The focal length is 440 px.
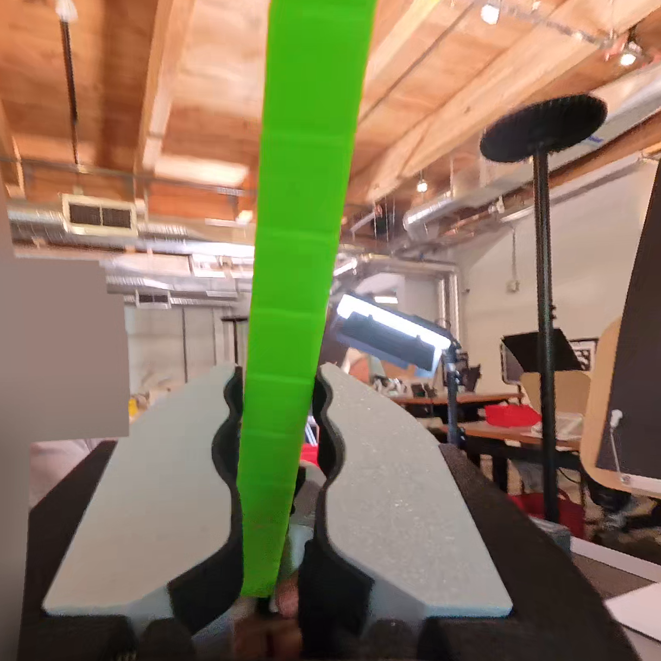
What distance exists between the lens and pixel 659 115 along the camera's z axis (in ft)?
15.70

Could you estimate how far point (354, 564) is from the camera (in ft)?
0.21

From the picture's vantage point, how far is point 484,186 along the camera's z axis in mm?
4221

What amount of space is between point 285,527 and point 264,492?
0.02 m

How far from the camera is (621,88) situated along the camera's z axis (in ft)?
11.02

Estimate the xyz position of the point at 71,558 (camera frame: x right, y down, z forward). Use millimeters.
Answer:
(-41, 36, 60)

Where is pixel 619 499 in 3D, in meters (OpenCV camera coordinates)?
(1.537, 0.950, 2.455)

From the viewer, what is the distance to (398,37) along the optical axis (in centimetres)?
302.8

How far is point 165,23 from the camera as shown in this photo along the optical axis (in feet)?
9.28

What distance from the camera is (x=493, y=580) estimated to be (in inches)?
2.57

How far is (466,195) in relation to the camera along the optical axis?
14.553 feet

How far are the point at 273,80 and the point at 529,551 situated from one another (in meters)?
0.10

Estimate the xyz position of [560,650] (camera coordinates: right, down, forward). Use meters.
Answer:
(0.030, 0.043, 0.057)

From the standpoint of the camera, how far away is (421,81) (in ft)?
13.45

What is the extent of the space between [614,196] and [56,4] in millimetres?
5041
